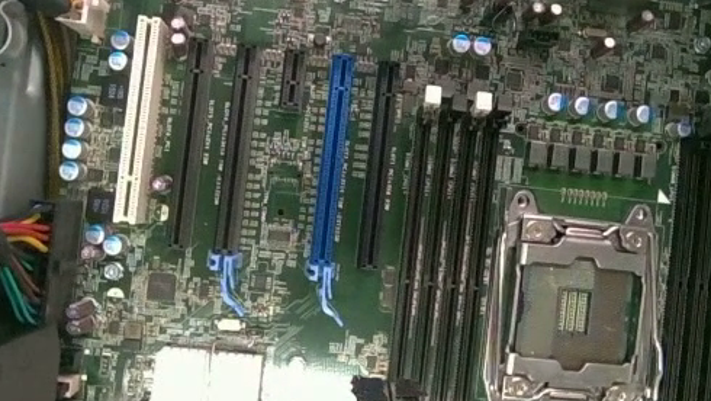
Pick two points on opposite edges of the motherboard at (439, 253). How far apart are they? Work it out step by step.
Real size ~ 26.3 cm
Edges: (87, 225), (674, 273)
Size in the image = sqrt((674 - 87)**2 + (273 - 225)**2) = 589 px
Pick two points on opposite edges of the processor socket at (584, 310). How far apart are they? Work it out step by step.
Real size ~ 7.8 cm
Edges: (488, 304), (655, 316)
Size in the image = sqrt((655 - 488)**2 + (316 - 304)**2) = 167 px
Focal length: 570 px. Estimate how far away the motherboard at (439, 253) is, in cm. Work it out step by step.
Distance = focal length * real size / size in the image = 570 * 26.3 / 589 = 25.5 cm
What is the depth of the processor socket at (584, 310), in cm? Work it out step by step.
Distance = focal length * real size / size in the image = 570 * 7.8 / 167 = 26.6 cm
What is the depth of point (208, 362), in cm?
24.4
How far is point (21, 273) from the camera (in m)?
0.208
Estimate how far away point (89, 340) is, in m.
0.243
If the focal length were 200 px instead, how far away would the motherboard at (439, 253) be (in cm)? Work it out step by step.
Distance = focal length * real size / size in the image = 200 * 26.3 / 589 = 8.9 cm
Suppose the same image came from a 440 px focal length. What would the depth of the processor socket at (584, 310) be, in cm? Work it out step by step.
Distance = focal length * real size / size in the image = 440 * 7.8 / 167 = 20.6 cm
